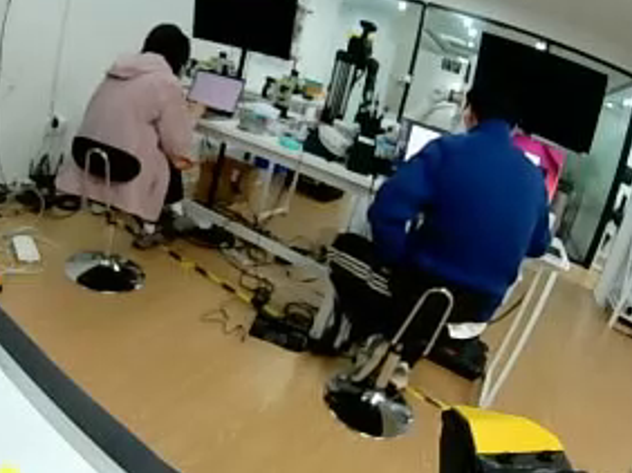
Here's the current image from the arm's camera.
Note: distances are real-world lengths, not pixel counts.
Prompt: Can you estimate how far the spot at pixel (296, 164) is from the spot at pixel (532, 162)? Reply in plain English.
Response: The distance of the spot at pixel (532, 162) from the spot at pixel (296, 164) is about 0.94 m.

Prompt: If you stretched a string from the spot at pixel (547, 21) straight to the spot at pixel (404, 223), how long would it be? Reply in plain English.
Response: The spot at pixel (404, 223) lies at a distance from the spot at pixel (547, 21) of about 4.96 m.

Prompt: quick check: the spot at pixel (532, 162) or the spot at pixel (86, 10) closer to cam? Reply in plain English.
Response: In the comparison between the spot at pixel (532, 162) and the spot at pixel (86, 10), the closer to the camera is the spot at pixel (532, 162).

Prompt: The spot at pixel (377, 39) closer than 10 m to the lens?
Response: yes

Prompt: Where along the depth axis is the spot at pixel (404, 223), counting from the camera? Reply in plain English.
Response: The distance between the lens and the spot at pixel (404, 223) is 1.38 m.

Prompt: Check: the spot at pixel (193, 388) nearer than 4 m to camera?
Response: yes

